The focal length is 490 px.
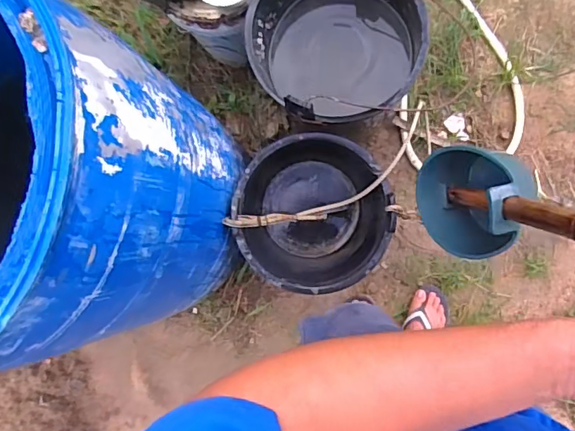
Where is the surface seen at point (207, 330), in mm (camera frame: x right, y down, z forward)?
(-210, 308, 1379)

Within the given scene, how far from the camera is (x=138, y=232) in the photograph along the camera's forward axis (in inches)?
27.73

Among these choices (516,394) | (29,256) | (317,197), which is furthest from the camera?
(317,197)

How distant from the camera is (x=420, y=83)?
4.309 ft

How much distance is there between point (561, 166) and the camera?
1.26 m

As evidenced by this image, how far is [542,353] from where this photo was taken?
0.28 metres

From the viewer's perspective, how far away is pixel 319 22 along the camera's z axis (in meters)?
1.19

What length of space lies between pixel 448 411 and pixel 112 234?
48.1cm

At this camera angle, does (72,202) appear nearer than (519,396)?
No

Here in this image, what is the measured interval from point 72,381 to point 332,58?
108.8cm

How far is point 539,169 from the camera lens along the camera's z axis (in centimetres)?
127.8

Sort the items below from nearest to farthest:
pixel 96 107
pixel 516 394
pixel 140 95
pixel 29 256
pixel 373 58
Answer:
1. pixel 516 394
2. pixel 29 256
3. pixel 96 107
4. pixel 140 95
5. pixel 373 58

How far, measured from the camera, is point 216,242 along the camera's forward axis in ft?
3.34

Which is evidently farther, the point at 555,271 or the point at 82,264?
the point at 555,271

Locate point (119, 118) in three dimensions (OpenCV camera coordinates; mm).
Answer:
(-208, -123, 645)

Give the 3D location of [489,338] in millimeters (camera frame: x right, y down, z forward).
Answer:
(127, 77, 301)

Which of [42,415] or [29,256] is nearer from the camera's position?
[29,256]

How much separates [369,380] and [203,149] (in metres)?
0.68

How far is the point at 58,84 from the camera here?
0.54m

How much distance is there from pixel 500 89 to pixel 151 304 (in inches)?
40.14

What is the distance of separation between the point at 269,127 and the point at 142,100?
0.68 m

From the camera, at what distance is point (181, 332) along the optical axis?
1400mm

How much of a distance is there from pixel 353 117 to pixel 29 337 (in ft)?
2.23
